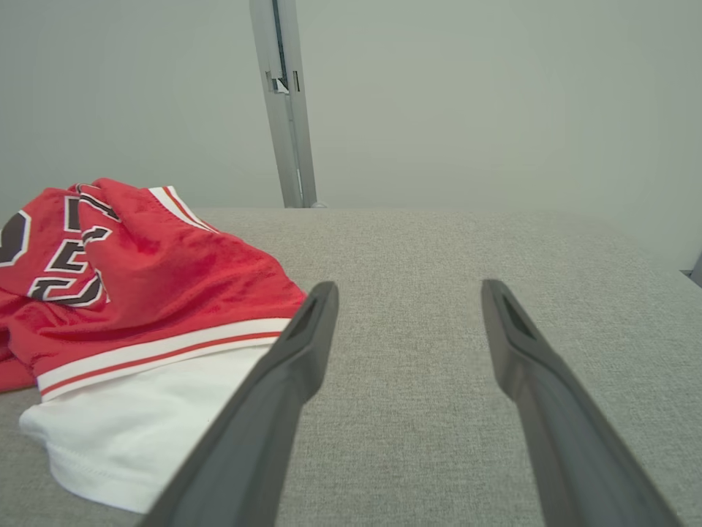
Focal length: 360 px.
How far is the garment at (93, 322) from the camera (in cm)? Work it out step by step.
True span ≈ 16.8 cm
Edge pixels: (20, 428), (180, 199)
Span in pixels = √((180 − 20)² + (428 − 199)²) = 279 px
Distance = focal length × true span ÷ span in pixels = 360 × 16.8 ÷ 279 = 21.7 cm
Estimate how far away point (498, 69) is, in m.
0.624
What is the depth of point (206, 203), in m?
0.739
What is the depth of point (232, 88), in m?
0.625
